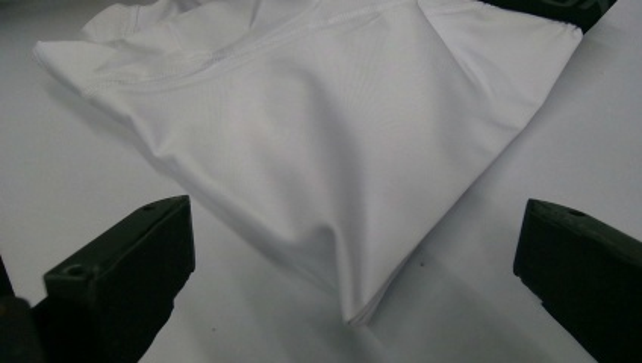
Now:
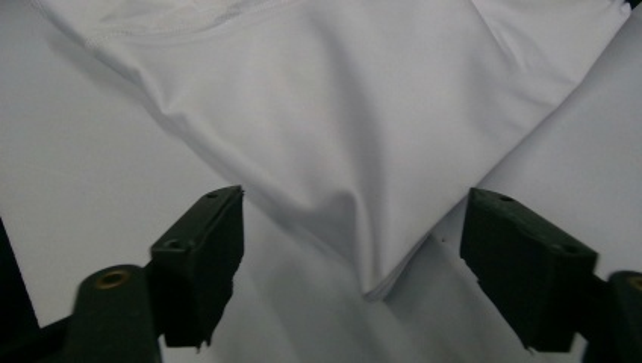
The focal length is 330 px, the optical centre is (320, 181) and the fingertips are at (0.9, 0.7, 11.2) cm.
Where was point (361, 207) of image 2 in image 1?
[340, 239]
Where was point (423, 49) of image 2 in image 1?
[395, 81]
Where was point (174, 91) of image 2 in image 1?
[165, 134]
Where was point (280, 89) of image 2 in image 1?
[264, 128]
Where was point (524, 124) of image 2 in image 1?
[492, 149]
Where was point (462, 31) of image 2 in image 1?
[431, 61]
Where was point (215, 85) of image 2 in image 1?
[203, 126]
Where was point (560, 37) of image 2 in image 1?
[521, 62]
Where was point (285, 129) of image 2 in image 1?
[268, 166]
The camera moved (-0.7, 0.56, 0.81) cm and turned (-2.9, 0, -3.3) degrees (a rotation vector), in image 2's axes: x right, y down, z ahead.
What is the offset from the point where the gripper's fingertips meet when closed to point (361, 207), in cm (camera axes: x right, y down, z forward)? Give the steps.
Match in image 1: (340, 239)
Lens distortion: small
With the camera's turn undone = (340, 239) rotated by (2.9, 0, 3.3) degrees = (337, 223)
Shift in x = 337 − 361 = -24 px
Pixels from centre = 337 − 320 = 17 px
Depth = (focal length × move right − pixels from centre × move ahead) / shift = (330 × (-0.7) − 17 × 0.81) / (-24) = (-231 − 13.77) / (-24) = -244.77 / (-24) = 10.2 cm
Right of the camera = (x − centre x) × depth / focal length = (361 − 320) × 10.2 / 330 = 1.3 cm
Down from the camera = (y − centre y) × depth / focal length = (207 − 181) × 10.2 / 330 = 0.8 cm
Offset = (right, down, depth) − fingertips = (1.3, 0.8, 10.2) − (0.9, 0.7, 11.2) = (0.4, 0.1, -1.0) cm
Between the fingers? yes
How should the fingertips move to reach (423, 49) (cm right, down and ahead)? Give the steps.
Match in image 1: (395, 81)
Lens distortion: small
With the camera's turn undone = (395, 81) rotated by (2.9, 0, 3.3) degrees = (402, 67)
Shift in x = 402 − 423 = -21 px
Pixels from centre = 402 − 320 = 82 px
Depth = (focal length × move right − pixels from centre × move ahead) / shift = (330 × (-0.7) − 82 × 0.81) / (-21) = (-231 − 66.42) / (-21) = -297.42 / (-21) = 14.2 cm
Right of the camera = (x − centre x) × depth / focal length = (423 − 320) × 14.2 / 330 = 4.4 cm
Down from the camera = (y − centre y) × depth / focal length = (49 − 181) × 14.2 / 330 = -5.7 cm
Offset = (right, down, depth) − fingertips = (4.4, -5.7, 14.2) − (0.9, 0.7, 11.2) = (3.5, -6.4, 3.0) cm
Between the fingers? no
